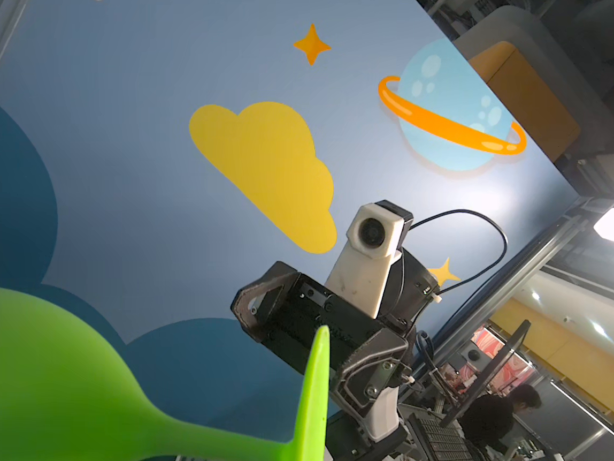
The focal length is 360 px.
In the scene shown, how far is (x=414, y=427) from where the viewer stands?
742 mm

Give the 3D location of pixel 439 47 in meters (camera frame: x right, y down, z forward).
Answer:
(0.234, -0.295, 0.724)

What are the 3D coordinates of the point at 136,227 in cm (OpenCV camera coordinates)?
(-35.4, -0.1, 73.1)

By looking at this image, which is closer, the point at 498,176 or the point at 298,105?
the point at 298,105

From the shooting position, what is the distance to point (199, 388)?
793 millimetres

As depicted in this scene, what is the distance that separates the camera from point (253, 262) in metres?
0.76

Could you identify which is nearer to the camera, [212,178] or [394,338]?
[394,338]

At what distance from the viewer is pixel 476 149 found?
29.76 inches

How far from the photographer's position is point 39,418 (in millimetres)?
94

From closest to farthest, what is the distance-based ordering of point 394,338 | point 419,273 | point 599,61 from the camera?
point 394,338 → point 419,273 → point 599,61

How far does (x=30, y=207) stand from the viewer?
0.71 metres

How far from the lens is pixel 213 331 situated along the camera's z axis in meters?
0.78

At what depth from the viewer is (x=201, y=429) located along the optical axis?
105 millimetres

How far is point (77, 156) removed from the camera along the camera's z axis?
70.4 centimetres

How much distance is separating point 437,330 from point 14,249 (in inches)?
36.30

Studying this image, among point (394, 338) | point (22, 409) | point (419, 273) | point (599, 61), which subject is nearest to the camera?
point (22, 409)

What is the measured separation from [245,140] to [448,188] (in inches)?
16.25

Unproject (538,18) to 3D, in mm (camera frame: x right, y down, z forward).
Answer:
(1326, -1106, 2399)

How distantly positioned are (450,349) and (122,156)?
30.51 inches

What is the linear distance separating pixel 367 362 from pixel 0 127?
2.631 feet

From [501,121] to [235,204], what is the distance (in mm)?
534

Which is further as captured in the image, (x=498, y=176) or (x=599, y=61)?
(x=599, y=61)

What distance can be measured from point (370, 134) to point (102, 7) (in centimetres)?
51.6
